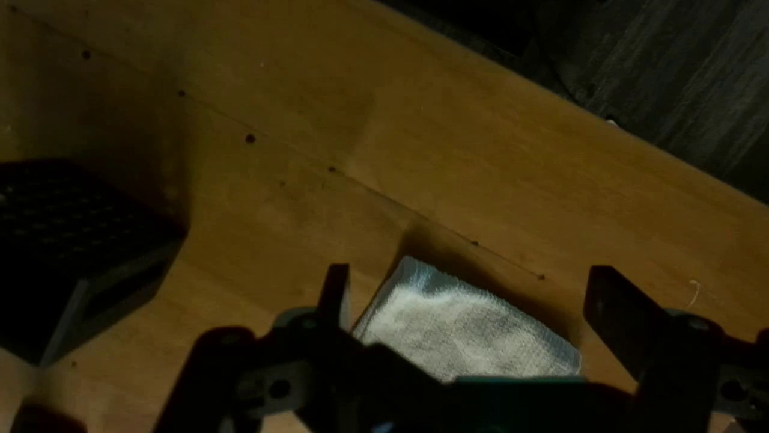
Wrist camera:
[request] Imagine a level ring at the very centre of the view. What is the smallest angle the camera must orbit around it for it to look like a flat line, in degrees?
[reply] 77 deg
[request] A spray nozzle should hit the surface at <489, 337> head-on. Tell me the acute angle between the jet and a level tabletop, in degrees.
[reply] 84 deg
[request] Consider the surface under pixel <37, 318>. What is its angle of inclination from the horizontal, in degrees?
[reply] 85 deg
